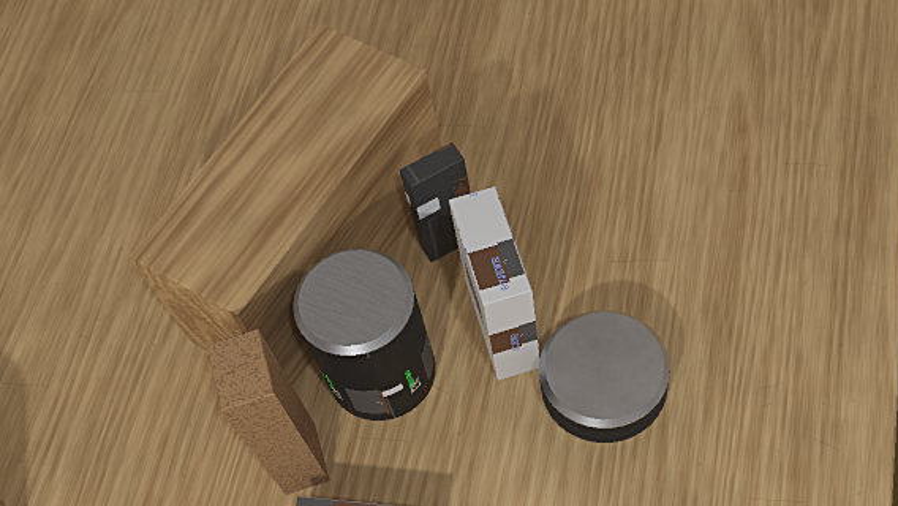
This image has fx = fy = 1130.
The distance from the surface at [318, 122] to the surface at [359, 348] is 16 centimeters.
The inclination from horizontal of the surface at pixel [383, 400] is 90 degrees.
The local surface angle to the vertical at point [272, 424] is 0 degrees.
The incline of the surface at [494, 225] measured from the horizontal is 0 degrees.
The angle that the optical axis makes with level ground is 58 degrees.
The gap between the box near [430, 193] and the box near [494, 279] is 3 centimeters.
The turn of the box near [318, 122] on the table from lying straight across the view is 58 degrees.
